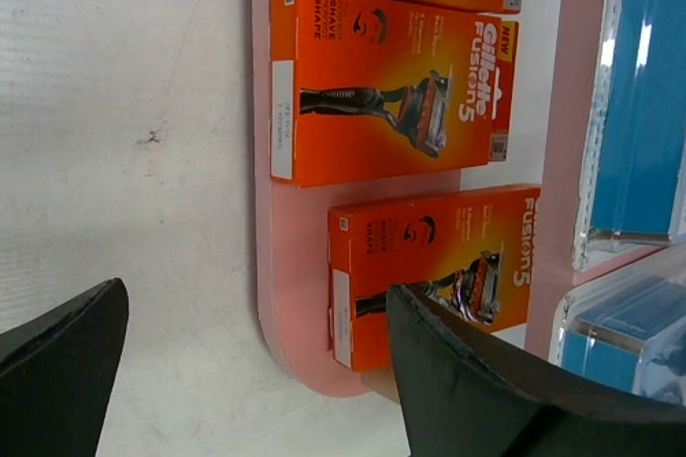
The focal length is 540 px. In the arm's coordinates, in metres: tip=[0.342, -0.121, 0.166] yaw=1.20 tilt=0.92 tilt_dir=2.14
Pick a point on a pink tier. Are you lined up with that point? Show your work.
Pink tier: at (289, 215)
Spot straight below the gripper: (83, 217)
Gap right in the picture: about 0.110 m
Gap up in the picture: about -0.005 m
Picture right, in the arm's axes = (cos(yaw), sin(yaw)) = (cos(1.20), sin(1.20)) = (0.362, 0.932)
Picture up, in the arm's axes = (-sin(yaw), cos(yaw)) = (-0.932, 0.362)
Move = gap right * picture right + gap up * picture up = 0.110 * (0.362, 0.932) + (-0.005) * (-0.932, 0.362) = (0.044, 0.101) m
Goal = tip + move = (0.342, -0.121) + (0.044, 0.101) = (0.386, -0.020) m
Length of the move = sqrt(0.044^2 + 0.101^2) = 0.110 m
Lined up (within 0.02 m)? 0.110 >= 0.02, so no
